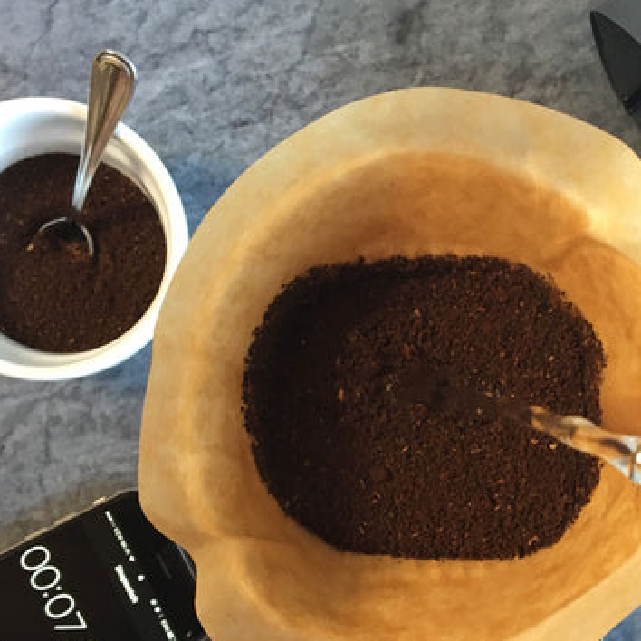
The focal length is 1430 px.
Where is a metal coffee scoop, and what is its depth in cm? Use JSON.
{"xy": [96, 136], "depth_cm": 45.6}
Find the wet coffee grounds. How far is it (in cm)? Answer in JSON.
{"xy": [410, 440], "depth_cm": 48.0}
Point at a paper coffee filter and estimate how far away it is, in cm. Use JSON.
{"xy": [439, 209], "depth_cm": 46.6}
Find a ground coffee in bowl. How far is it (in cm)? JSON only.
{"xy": [55, 265], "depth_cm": 48.7}
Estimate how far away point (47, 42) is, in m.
0.516
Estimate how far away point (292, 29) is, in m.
0.520
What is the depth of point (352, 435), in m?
0.481
